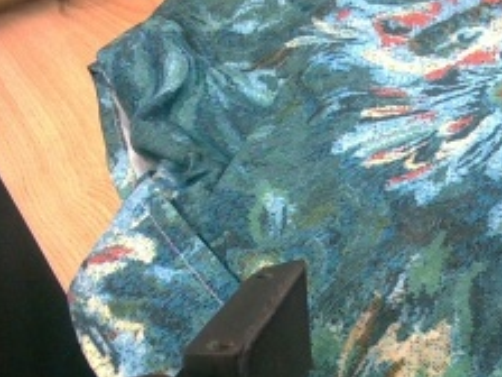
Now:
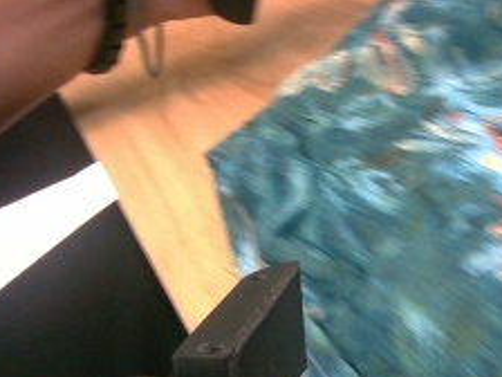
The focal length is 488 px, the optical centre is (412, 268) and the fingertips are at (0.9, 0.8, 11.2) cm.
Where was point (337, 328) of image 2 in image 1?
[190, 206]
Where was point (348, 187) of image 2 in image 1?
[235, 86]
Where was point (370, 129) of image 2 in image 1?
[261, 31]
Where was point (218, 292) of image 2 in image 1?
[78, 216]
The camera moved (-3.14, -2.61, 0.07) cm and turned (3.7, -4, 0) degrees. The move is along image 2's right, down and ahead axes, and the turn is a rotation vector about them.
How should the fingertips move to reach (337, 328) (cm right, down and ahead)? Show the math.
In image 1: (190, 206)
Lens distortion: small
With the camera's turn undone = (190, 206) rotated by (-3.7, 4, 0) degrees = (231, 239)
Shift in x = 231 - 337 = -106 px
Pixels from centre = 231 - 412 = -181 px
Depth = (focal length × move right - pixels from centre × move ahead) / shift = (488 × (-3.14) - (-181) × 0.07) / (-106) = (-1532.32 - (-12.67)) / (-106) = -1519.65 / (-106) = 14.3 cm
Right of the camera = (x - centre x) × depth / focal length = (337 - 412) × 14.3 / 488 = -2.2 cm
Down from the camera = (y - centre y) × depth / focal length = (328 - 268) × 14.3 / 488 = 1.8 cm
Offset = (right, down, depth) - fingertips = (-2.2, 1.8, 14.3) - (0.9, 0.8, 11.2) = (-3.1, 1.0, 3.1) cm
Between the fingers? no
